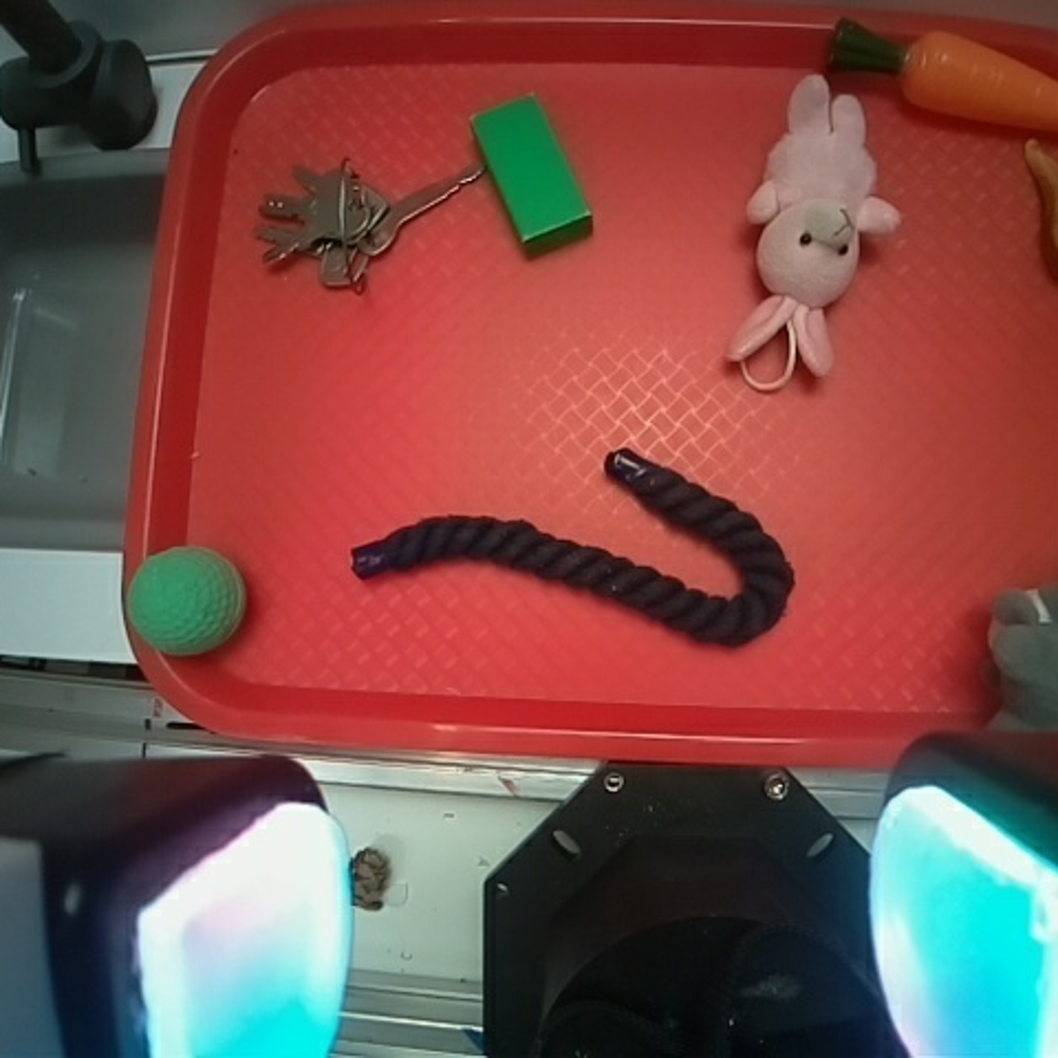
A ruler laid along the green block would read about 2.5 in.
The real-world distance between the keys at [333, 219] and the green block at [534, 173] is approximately 3.3 in.
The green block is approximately 1.2 in in width.
